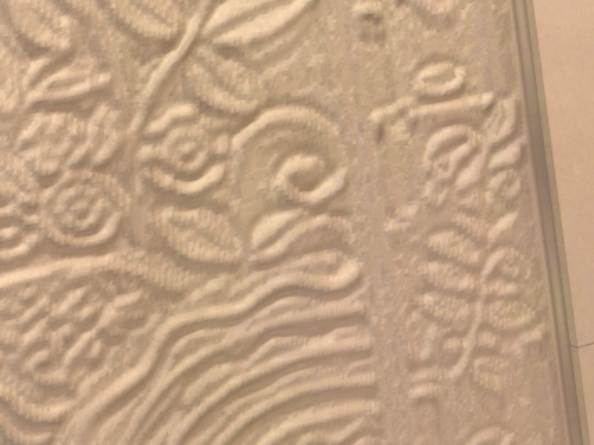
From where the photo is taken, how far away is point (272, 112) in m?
1.26

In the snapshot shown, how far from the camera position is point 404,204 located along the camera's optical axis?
1312 mm

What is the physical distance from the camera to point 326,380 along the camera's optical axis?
4.27ft

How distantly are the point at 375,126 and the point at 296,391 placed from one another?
29 centimetres

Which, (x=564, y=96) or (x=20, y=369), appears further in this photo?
(x=564, y=96)

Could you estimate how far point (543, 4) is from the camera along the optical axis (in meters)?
1.31

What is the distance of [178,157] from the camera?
1227 millimetres

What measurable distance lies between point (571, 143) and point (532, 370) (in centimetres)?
26

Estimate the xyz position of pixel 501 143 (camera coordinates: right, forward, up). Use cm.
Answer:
(22, 134, 9)

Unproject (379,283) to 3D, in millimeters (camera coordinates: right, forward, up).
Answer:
(88, 1311, -65)

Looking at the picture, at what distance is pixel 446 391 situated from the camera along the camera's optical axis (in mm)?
1351

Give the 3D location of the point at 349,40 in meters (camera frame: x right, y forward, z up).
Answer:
(0.05, 1.27, 0.19)

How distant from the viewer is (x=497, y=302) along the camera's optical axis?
53.6 inches

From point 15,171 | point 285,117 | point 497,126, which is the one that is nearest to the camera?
point 15,171

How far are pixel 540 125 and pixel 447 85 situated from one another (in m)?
0.12

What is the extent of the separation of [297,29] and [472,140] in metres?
0.23

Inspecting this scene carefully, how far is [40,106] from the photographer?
118cm

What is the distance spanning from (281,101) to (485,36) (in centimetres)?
24

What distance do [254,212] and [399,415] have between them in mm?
277

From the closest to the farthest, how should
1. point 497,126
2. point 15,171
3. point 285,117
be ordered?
1. point 15,171
2. point 285,117
3. point 497,126

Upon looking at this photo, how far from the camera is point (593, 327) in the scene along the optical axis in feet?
4.51

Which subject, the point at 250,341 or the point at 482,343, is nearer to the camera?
the point at 250,341

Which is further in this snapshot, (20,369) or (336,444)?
(336,444)
